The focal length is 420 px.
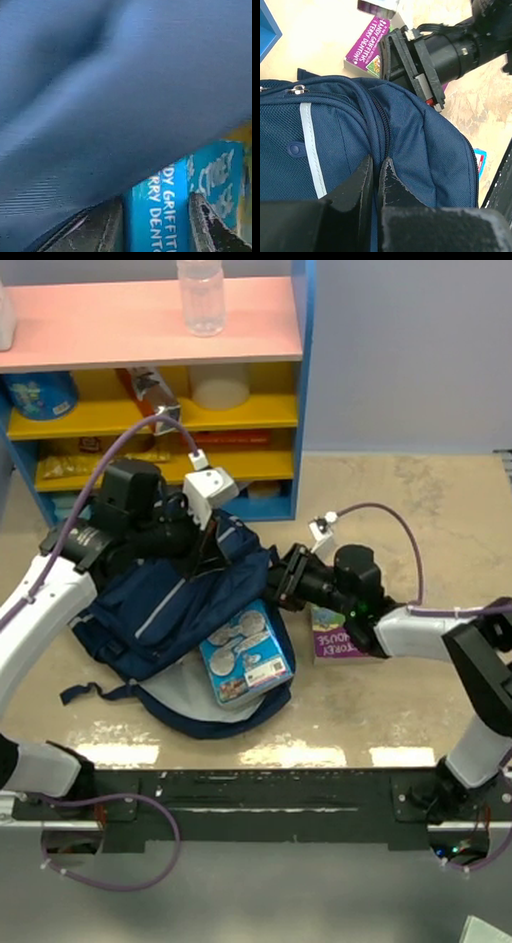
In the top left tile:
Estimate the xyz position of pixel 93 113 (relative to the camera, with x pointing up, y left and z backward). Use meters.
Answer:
(0.003, 0.007, -0.100)

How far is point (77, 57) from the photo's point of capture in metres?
0.107

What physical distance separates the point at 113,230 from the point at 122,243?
0.013 m

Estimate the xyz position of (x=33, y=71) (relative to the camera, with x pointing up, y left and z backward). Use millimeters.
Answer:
(13, 22, -104)

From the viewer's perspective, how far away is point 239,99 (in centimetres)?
10.5

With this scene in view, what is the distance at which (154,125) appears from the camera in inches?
4.05

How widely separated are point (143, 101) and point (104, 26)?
2.2cm

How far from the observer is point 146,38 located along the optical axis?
0.101 m

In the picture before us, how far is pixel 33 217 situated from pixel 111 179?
0.072 ft

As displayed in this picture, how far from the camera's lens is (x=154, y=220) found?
0.382 ft

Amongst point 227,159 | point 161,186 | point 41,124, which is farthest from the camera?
point 227,159

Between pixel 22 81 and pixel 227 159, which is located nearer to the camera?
pixel 22 81

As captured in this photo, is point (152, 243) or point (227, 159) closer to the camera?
point (152, 243)

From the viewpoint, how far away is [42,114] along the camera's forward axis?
100 millimetres

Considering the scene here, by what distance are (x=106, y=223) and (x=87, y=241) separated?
0.55 inches

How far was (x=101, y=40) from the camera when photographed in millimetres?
105

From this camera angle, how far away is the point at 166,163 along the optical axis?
0.359ft

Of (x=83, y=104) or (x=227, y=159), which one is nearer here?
(x=83, y=104)

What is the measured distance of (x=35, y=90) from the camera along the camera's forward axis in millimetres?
105

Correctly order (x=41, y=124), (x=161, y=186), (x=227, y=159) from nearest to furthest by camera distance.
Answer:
1. (x=41, y=124)
2. (x=161, y=186)
3. (x=227, y=159)

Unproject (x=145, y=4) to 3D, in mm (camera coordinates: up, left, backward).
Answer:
(30, -5, -104)

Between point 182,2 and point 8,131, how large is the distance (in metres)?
0.052
